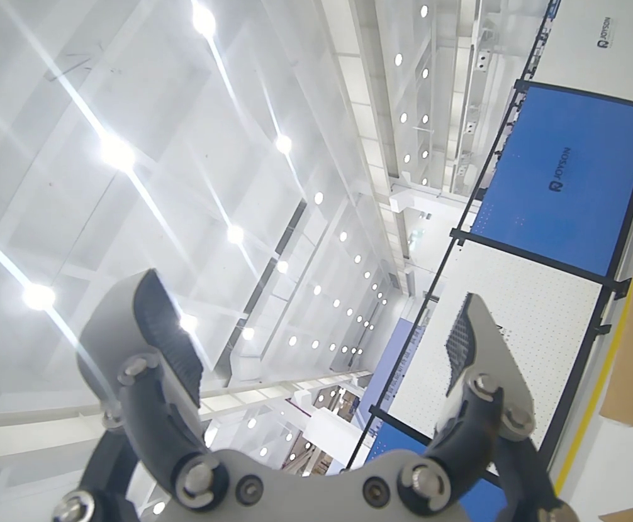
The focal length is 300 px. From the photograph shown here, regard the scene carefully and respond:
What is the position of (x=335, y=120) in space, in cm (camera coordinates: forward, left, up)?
(985.6, -61.2, 450.2)

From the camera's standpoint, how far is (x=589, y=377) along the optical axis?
1761 millimetres

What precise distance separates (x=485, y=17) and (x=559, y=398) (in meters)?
11.185

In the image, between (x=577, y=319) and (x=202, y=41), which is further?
(x=202, y=41)

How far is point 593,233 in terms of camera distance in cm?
202.1

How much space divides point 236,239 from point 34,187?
4.558 m

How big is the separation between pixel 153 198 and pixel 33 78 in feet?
8.953

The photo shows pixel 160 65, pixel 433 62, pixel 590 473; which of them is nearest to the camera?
pixel 590 473

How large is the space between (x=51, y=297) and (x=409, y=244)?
13134 millimetres

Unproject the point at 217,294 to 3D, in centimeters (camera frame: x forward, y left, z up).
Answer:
(881.8, 292.5, -97.4)

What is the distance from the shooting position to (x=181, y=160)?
679.4 cm

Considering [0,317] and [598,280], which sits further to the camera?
[0,317]

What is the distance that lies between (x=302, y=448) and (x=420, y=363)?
1192.4 cm

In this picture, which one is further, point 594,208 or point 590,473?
point 594,208

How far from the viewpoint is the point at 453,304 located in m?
2.172

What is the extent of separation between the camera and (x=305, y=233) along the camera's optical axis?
1070.5 cm

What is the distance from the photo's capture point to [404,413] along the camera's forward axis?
204.2cm

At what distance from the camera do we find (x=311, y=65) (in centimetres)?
841.4

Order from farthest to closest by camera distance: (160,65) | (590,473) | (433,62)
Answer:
1. (433,62)
2. (160,65)
3. (590,473)

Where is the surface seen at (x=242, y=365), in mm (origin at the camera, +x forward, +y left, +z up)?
(10429, 2616, -3702)

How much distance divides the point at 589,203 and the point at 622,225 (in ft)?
0.846

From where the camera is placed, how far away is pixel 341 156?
10712mm

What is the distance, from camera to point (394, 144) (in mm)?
11376
